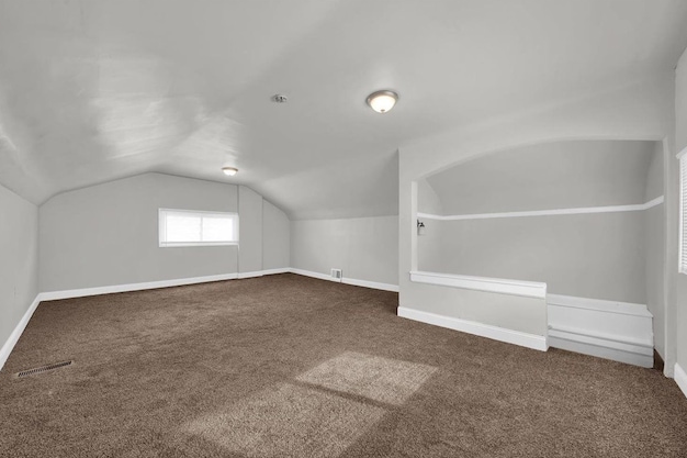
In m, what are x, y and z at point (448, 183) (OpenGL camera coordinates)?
(1.89, 0.81, -5.15)

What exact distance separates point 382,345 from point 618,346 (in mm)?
2376

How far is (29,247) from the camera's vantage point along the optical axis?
3.99 metres

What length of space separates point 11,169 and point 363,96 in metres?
3.20

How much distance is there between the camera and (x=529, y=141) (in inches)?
121

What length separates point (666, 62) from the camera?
2.23 metres

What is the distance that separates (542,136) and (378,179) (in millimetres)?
2650

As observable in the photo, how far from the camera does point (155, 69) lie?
1897 millimetres

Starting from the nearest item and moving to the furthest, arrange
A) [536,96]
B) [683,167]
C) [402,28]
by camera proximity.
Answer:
1. [402,28]
2. [683,167]
3. [536,96]

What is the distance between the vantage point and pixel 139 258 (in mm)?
6038

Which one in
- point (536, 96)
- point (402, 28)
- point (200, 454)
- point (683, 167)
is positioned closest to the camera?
point (200, 454)

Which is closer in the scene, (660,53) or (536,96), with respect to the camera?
(660,53)

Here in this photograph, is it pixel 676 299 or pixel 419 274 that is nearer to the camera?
pixel 676 299

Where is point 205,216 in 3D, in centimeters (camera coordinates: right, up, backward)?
(-342, 30, -710)

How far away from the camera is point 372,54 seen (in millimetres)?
2109

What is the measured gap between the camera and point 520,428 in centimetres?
174

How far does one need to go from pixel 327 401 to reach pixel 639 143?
441 centimetres

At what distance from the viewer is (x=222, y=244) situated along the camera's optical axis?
7.29 meters

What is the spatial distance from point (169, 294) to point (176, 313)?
1.53 m

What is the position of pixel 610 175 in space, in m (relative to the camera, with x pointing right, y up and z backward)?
(3.53, 0.71, -3.78)

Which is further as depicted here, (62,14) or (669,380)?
(669,380)

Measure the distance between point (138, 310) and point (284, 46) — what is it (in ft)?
14.7

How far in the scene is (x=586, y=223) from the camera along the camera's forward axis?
13.9 ft
